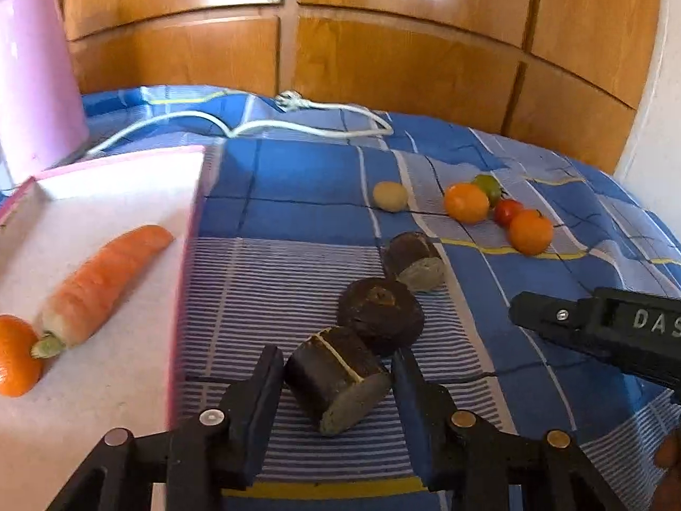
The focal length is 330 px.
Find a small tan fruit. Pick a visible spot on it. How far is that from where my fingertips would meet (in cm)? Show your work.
Where the fingertips would meet: at (335, 353), depth ~ 13.1 cm
Small tan fruit: at (390, 195), depth ~ 24.8 cm
Ahead = object depth - fingertip depth = 24.8 - 13.1 = 11.7 cm
Right of the fingertips ~ 4.3 cm
Down from the fingertips ~ -9.1 cm
Total distance = sqrt(ahead**2 + right**2 + down**2) = sqrt(11.7**2 + 4.3**2 + (-9.1)**2) = 15.4 cm
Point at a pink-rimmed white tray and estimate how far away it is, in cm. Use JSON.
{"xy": [72, 188], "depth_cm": 21.7}
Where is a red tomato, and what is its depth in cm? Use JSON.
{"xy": [507, 211], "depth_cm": 25.3}
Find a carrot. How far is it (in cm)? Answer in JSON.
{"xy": [99, 283], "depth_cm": 13.0}
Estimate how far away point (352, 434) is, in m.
0.120
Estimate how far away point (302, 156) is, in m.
0.285
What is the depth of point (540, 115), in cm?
47.2
